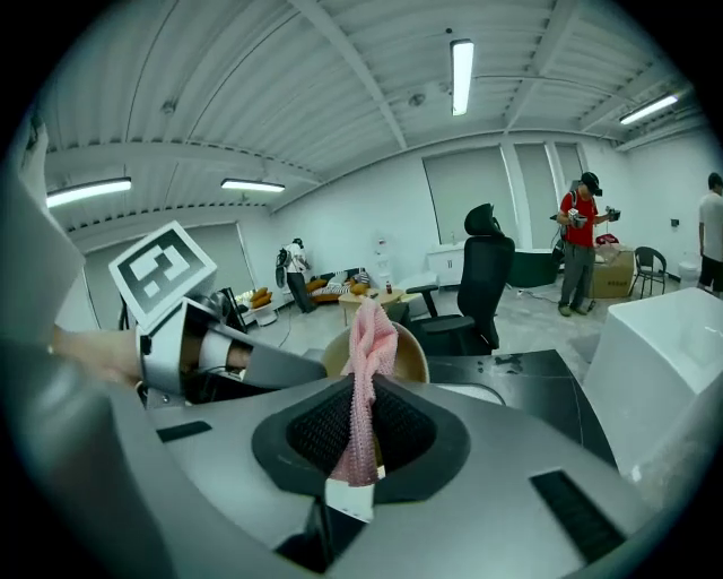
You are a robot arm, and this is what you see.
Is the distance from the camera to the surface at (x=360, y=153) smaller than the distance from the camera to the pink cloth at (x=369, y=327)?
Nope.
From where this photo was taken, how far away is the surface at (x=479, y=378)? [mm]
Approximately 322 millimetres.
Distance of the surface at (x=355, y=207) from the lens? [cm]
The depth is 327.1 centimetres.
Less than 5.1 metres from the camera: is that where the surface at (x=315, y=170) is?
Yep.
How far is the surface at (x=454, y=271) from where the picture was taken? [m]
Depth: 2.645 metres.
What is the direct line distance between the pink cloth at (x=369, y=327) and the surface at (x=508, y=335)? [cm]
Roughly 197.2 centimetres.
